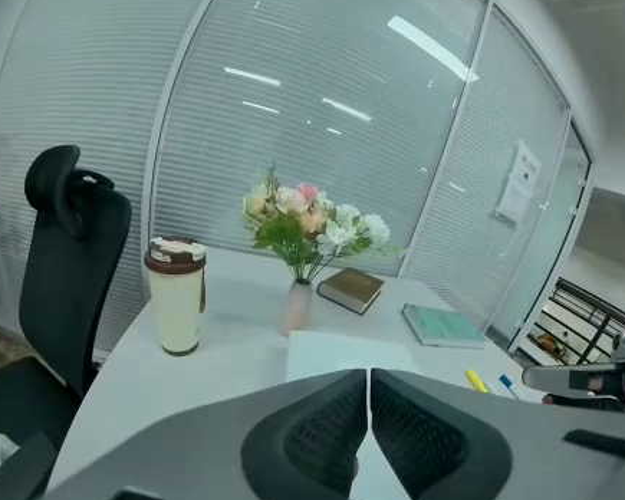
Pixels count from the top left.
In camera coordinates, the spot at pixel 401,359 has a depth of 36.9 cm.
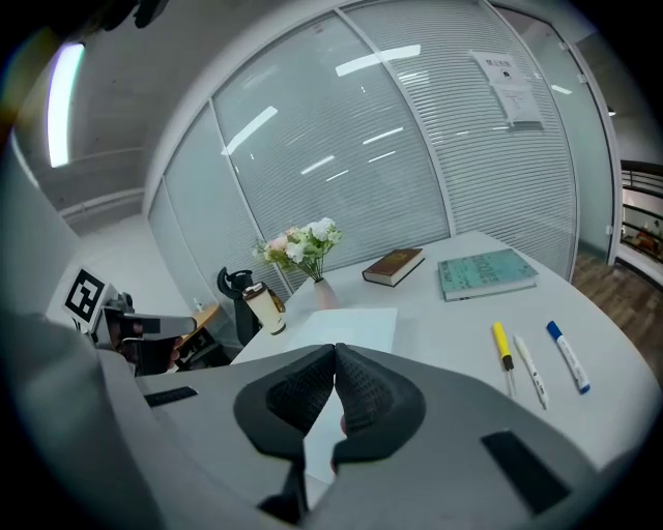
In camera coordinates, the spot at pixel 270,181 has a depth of 87.3 cm.
